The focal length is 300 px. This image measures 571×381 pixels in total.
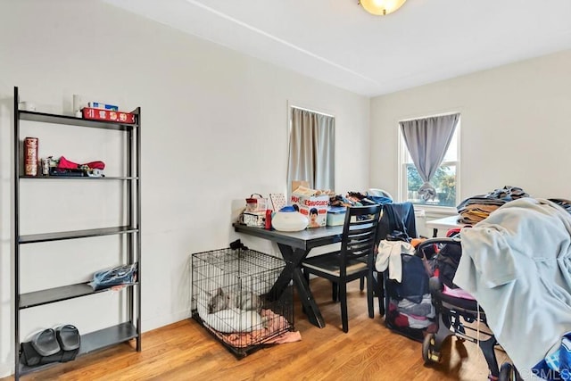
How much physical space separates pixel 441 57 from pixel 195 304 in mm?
3323

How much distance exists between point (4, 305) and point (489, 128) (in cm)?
442

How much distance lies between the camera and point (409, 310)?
7.60 feet

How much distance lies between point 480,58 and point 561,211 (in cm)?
221

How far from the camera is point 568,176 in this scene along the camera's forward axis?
9.30 ft

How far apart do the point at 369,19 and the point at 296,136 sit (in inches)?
55.3

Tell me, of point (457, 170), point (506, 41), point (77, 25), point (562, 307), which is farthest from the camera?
point (457, 170)

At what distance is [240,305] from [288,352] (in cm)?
53

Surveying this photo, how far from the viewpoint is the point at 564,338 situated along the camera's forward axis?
1.18 m

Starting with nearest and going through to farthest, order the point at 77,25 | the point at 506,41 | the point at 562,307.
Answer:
the point at 562,307, the point at 77,25, the point at 506,41

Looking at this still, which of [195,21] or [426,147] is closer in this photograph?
[195,21]

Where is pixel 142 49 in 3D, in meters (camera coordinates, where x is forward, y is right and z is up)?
(2.31, -1.09, 1.07)

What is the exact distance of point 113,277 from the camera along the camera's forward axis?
2039 mm

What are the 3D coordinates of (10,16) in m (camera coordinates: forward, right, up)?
(1.81, -1.64, 1.04)

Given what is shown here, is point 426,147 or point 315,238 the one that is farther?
point 426,147

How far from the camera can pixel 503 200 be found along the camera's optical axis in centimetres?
229

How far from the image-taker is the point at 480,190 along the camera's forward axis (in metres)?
3.42

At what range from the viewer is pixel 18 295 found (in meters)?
1.66

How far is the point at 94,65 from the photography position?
6.91 ft

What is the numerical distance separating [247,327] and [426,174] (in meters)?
2.90

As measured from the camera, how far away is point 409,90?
4.00 metres

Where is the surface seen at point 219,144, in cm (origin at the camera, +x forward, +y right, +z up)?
(276, -60, 42)

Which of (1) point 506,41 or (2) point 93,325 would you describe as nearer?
(2) point 93,325
